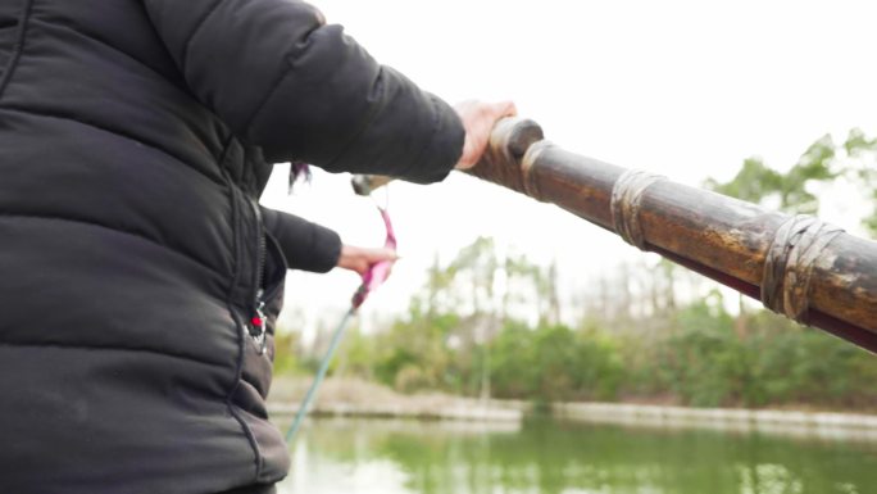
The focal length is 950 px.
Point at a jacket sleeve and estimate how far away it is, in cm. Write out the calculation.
Pixel: (303, 241)
Edges: (262, 214), (337, 263)
Span in the image = √((337 − 262)² + (263 − 214)²) = 90 px
Physical span ≈ 19.0 cm
Depth = focal length × physical span ÷ span in the image = 950 × 19.0 ÷ 90 = 200.6 cm
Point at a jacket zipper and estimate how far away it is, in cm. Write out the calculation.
Pixel: (258, 290)
Edges: (257, 202), (260, 354)
Span in the image = √((260 − 257)² + (354 − 202)²) = 152 px
Physical span ≈ 22.0 cm
Depth = focal length × physical span ÷ span in the image = 950 × 22.0 ÷ 152 = 137.5 cm
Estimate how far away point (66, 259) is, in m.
1.159
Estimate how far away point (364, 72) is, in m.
1.275
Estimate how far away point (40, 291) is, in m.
1.144
